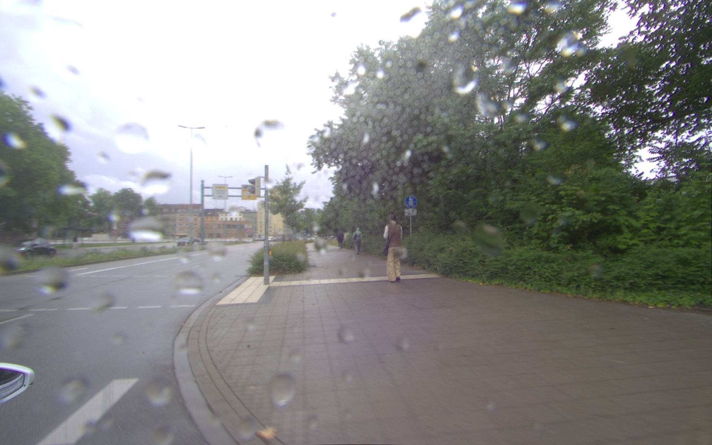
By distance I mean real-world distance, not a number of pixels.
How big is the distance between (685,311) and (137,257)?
24911 millimetres

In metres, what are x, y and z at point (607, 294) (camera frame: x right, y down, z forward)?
(5.01, 1.26, 7.27)

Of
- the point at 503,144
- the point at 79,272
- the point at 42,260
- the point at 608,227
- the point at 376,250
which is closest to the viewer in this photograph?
the point at 608,227

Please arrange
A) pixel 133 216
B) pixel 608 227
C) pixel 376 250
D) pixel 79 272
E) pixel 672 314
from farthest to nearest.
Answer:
pixel 133 216, pixel 376 250, pixel 79 272, pixel 608 227, pixel 672 314

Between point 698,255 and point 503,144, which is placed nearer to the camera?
point 698,255

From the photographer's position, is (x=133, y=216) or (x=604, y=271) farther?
(x=133, y=216)

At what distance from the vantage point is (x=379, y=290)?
30.6ft

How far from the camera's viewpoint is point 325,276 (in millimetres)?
12596

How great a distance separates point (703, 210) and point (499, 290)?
4.10 metres

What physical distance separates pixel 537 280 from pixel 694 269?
2.68m

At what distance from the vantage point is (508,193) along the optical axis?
35.7 ft

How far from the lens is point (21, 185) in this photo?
125 ft

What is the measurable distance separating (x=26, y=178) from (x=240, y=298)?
4439cm

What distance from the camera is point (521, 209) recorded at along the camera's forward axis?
9886 millimetres

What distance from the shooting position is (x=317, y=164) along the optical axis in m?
35.1

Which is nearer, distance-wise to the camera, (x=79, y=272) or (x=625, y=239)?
(x=625, y=239)

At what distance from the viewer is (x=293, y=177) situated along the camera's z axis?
24.1 metres

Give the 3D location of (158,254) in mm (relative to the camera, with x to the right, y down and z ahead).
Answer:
(-13963, 1727, 25676)

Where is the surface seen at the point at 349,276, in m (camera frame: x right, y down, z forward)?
(-0.23, 1.58, 12.59)

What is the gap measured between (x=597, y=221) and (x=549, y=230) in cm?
119

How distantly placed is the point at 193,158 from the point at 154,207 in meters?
47.4

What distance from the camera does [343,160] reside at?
35.5m

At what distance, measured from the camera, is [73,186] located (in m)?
52.3
